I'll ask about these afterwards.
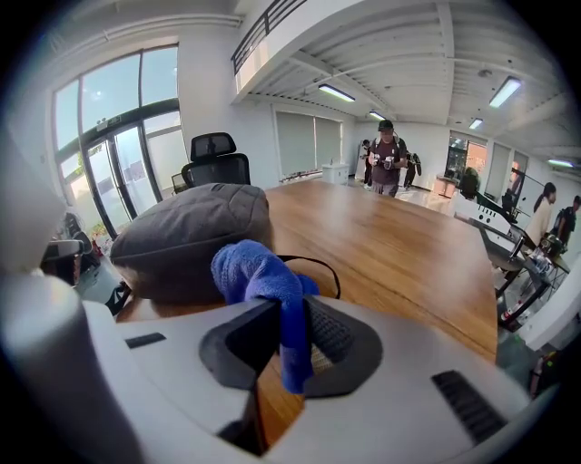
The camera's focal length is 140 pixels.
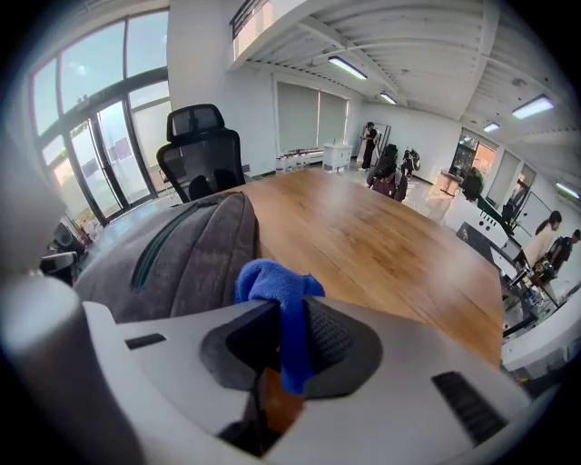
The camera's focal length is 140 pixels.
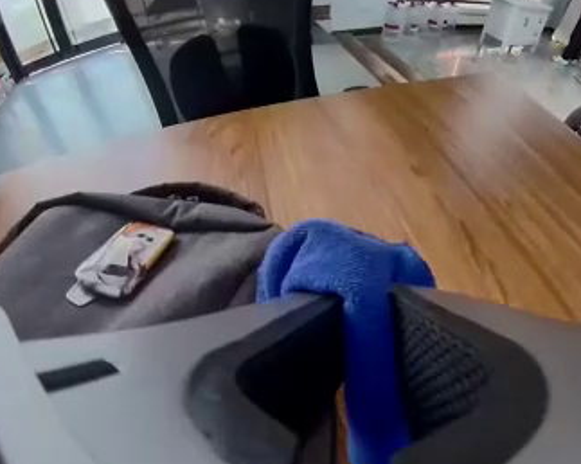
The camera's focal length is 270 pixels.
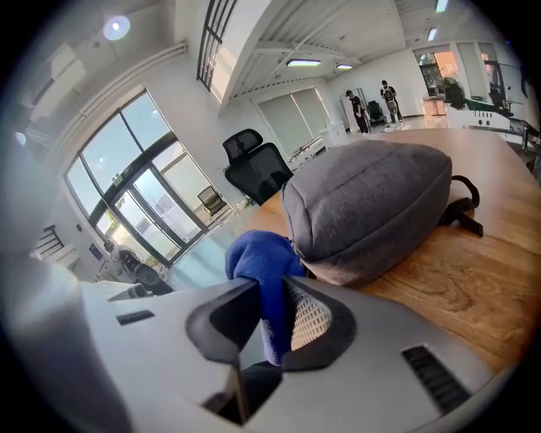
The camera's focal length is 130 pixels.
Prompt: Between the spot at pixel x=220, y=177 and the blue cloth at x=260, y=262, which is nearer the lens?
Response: the blue cloth at x=260, y=262

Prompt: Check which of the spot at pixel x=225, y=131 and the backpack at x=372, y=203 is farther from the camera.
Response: the spot at pixel x=225, y=131

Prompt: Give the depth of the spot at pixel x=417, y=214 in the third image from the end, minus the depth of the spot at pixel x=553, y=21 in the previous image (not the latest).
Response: -1981mm

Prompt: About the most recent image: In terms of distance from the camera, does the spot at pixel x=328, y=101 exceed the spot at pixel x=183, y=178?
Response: yes

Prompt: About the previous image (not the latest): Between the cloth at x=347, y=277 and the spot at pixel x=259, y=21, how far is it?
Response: 719mm

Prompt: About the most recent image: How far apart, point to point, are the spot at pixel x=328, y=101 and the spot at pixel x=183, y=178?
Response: 6109mm

